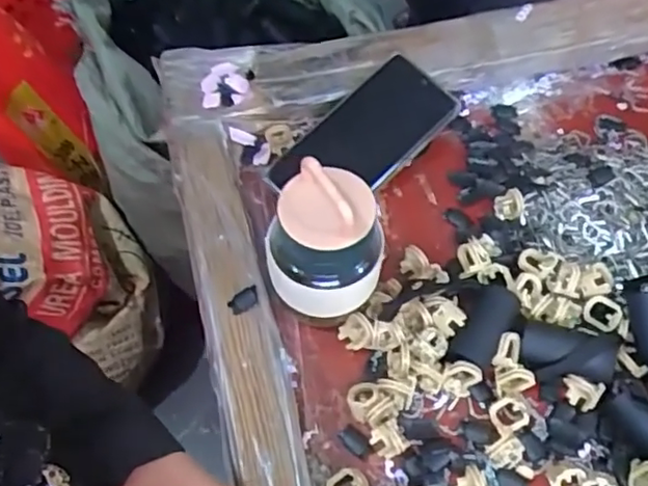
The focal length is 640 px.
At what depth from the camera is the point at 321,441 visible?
430 mm

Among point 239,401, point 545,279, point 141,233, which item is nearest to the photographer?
point 239,401

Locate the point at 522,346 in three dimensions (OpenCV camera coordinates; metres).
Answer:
(0.138, 0.072, 0.443)

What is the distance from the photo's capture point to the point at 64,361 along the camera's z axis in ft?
1.223

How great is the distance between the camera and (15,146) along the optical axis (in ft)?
3.100

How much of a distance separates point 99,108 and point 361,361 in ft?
1.749

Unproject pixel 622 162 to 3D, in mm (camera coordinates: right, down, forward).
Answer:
(251, -68, 536)

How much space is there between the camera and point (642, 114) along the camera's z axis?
0.582 metres

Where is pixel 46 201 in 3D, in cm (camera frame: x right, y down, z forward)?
(-39.2, -5.8, 90.2)

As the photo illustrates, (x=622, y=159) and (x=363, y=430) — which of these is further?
(x=622, y=159)

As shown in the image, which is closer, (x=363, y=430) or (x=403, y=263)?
(x=363, y=430)

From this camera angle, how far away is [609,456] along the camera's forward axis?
42.3cm

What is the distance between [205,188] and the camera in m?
0.510

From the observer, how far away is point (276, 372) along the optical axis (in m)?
0.443

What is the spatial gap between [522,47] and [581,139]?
97 mm

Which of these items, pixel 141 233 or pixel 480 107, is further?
pixel 141 233

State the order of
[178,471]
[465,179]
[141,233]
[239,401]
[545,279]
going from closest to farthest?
[178,471]
[239,401]
[545,279]
[465,179]
[141,233]

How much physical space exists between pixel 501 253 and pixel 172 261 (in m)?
0.631

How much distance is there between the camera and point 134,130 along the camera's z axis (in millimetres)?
766

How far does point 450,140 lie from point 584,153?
0.113 m

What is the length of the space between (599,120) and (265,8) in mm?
558

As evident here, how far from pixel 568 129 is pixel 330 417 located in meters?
0.334

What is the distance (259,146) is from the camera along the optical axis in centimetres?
54.7
